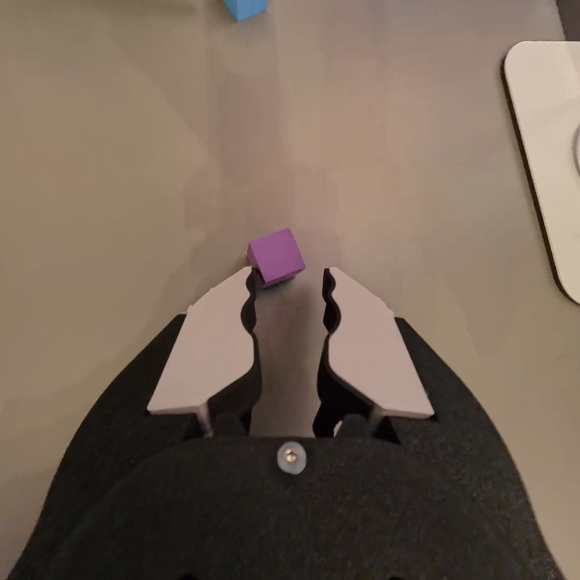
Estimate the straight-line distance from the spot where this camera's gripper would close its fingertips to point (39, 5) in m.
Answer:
0.233

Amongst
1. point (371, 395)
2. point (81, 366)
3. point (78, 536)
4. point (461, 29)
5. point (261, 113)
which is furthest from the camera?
point (461, 29)

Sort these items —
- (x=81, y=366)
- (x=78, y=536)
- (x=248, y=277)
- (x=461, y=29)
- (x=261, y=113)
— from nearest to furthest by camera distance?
(x=78, y=536), (x=248, y=277), (x=81, y=366), (x=261, y=113), (x=461, y=29)

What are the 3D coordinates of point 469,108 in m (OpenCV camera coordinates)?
(0.144, -0.146, 0.195)

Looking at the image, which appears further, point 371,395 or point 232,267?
point 232,267

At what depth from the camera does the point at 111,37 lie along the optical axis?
0.159 metres

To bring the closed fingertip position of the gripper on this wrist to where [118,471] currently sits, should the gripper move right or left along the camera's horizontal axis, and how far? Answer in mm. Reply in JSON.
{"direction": "left", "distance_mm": 36}

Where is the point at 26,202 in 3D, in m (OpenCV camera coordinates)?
(-0.154, -0.051, 0.142)

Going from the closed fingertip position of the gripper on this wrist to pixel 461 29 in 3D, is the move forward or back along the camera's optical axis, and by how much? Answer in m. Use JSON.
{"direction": "forward", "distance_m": 0.059}

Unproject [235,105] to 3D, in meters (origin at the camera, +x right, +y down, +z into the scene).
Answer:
(-0.037, -0.127, 0.168)

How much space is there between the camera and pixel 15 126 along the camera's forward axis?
0.477 feet

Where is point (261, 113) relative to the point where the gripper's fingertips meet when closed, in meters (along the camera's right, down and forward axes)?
(-0.021, -0.113, 0.027)

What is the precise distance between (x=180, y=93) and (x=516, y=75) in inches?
10.49

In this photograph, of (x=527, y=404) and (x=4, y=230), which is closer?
(x=4, y=230)

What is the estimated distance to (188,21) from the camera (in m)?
0.168

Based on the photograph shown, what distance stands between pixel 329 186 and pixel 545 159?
0.599 feet

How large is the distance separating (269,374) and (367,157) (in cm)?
16.8

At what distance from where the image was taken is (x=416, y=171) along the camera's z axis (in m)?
0.183

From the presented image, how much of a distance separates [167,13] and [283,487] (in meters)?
0.270

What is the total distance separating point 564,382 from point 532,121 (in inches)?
8.14

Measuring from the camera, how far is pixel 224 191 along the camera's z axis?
0.161 m

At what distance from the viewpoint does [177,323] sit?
0.286 ft

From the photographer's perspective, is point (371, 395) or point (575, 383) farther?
point (575, 383)

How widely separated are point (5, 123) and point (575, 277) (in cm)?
40.3

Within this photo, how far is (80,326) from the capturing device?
14.0 centimetres

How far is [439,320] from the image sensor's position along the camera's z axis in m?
0.173

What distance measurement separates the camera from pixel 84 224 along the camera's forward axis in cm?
14.6
